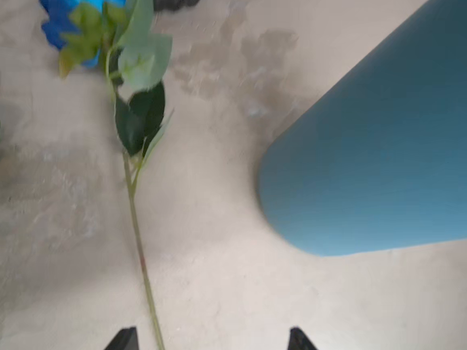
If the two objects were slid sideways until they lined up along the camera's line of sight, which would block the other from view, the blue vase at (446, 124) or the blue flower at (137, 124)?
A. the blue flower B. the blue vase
B
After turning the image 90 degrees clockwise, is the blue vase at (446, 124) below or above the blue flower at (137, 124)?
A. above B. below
B
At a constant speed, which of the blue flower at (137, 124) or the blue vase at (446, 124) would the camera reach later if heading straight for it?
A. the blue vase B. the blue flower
B
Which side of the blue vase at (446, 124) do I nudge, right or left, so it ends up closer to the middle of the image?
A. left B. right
B
